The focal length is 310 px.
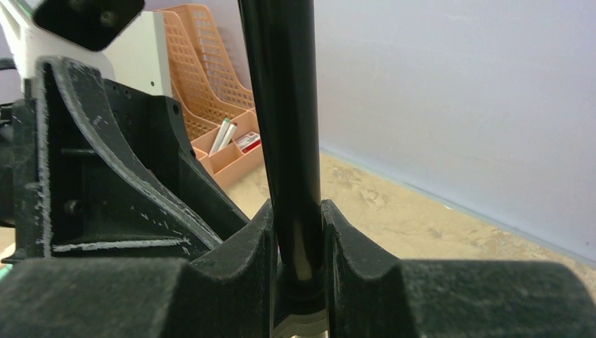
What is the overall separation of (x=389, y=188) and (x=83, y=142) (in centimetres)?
51.0

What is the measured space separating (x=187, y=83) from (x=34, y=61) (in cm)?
64.0

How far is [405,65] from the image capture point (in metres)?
0.496

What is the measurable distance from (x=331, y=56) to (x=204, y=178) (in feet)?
1.535

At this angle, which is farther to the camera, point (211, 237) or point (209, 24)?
point (209, 24)

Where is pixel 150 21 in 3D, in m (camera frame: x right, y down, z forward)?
(-0.236, -0.235, 0.467)

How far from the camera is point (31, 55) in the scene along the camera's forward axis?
0.134 metres

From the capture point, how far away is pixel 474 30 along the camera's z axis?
410mm

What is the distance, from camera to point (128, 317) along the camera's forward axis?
0.031m

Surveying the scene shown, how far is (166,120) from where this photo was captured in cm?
18.6

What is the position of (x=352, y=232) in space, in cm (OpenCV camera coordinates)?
(1.6, 1.9, 10.1)

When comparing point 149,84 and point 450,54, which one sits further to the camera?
point 149,84

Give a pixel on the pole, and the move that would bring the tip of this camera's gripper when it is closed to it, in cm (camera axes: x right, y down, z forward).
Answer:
(288, 127), offset (-0.3, -2.9, -6.2)

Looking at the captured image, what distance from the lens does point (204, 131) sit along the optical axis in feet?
2.132

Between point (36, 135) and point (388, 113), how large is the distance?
51.6 centimetres

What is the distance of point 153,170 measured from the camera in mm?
186

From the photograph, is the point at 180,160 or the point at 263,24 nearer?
the point at 263,24

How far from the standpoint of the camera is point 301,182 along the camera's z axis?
3.91 inches
